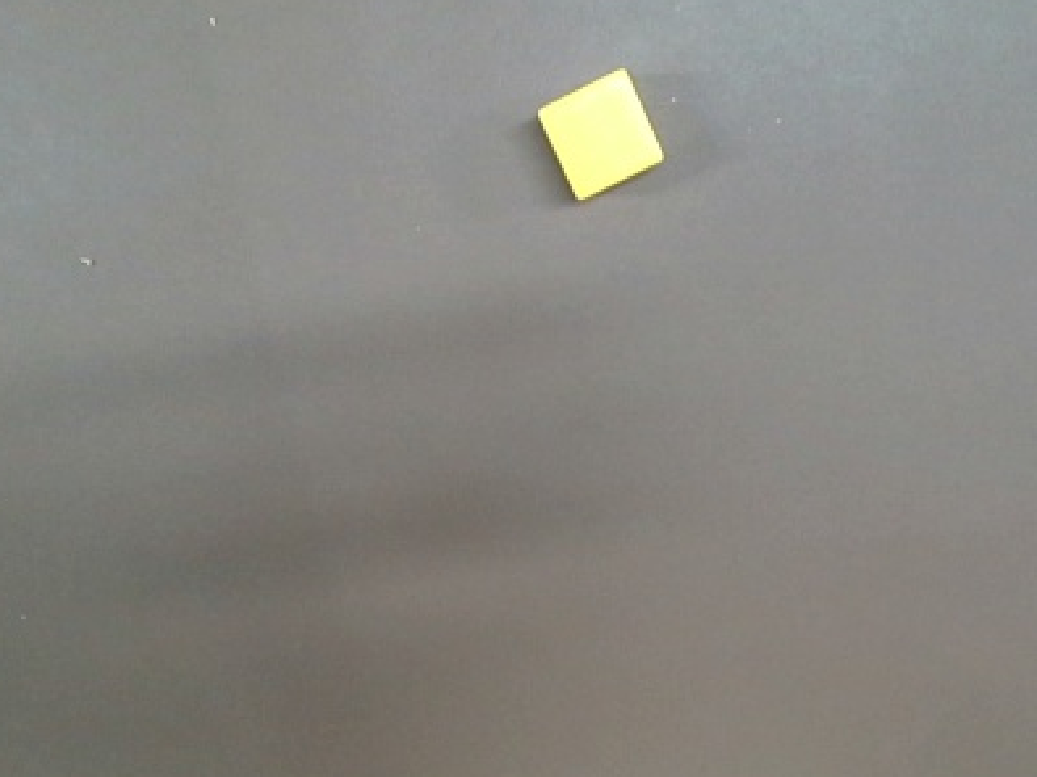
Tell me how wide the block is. 5.4 cm
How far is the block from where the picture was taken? 52.1 cm
